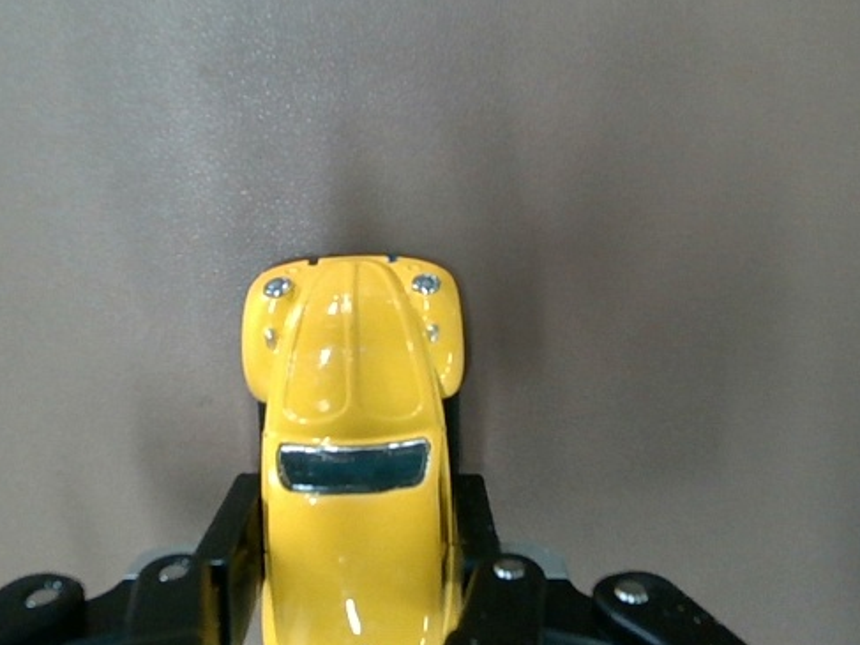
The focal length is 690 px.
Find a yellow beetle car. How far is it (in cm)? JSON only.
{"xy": [350, 336], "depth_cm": 13.4}
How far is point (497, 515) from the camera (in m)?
0.165
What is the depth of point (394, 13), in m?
0.151
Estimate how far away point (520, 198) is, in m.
0.156
